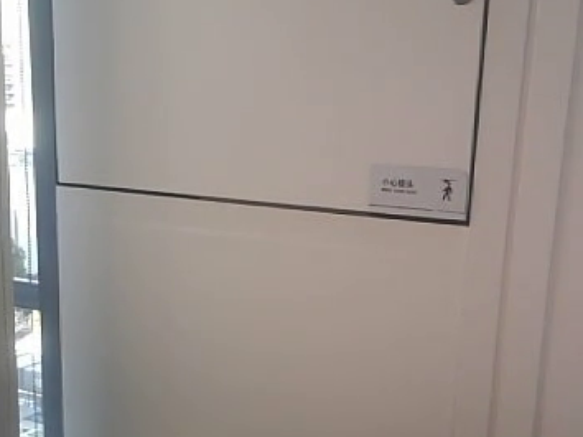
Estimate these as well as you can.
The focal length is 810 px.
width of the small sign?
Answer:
Approx. 6.8 centimetres.
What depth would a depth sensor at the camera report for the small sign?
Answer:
Approx. 119.7 centimetres.
